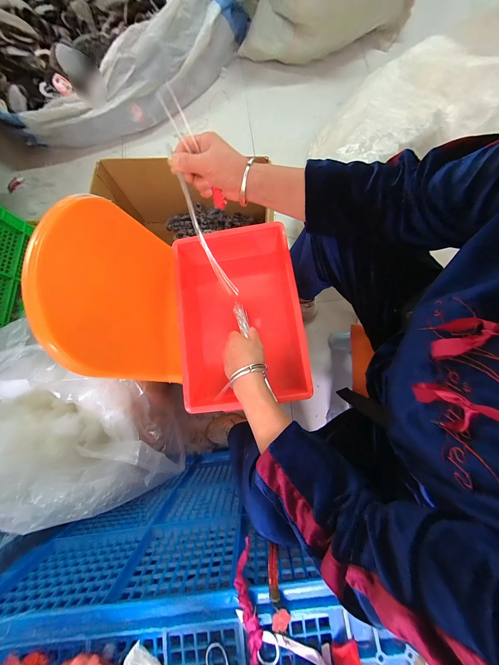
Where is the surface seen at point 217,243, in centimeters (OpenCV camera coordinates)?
(-7.1, -19.7, 49.1)

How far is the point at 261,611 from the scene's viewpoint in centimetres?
27.0

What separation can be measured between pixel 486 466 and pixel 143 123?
1.437 metres

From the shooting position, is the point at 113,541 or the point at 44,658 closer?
the point at 44,658

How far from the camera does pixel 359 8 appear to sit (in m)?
0.906

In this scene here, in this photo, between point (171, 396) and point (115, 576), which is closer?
point (115, 576)

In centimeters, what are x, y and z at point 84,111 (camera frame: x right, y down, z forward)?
(-68.6, -91.9, 92.0)

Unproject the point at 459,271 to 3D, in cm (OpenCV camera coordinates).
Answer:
(26.0, -7.6, 27.3)

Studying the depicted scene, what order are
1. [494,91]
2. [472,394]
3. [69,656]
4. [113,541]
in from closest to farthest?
1. [472,394]
2. [69,656]
3. [113,541]
4. [494,91]

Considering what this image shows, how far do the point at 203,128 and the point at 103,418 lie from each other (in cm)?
128.3

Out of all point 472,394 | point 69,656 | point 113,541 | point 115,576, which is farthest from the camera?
point 113,541

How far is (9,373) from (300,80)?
5.181 feet

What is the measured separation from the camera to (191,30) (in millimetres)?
854

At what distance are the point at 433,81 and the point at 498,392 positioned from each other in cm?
98.7

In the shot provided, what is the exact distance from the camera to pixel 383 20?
0.988 m

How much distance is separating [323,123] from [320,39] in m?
0.305

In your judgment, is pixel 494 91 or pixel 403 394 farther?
pixel 494 91

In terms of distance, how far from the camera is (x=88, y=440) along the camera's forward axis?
0.547 m

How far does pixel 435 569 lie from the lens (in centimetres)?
17.3

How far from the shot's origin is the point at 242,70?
1.031m

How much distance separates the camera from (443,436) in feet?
0.765

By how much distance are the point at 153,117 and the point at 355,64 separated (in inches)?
36.54

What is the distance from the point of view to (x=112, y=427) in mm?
516
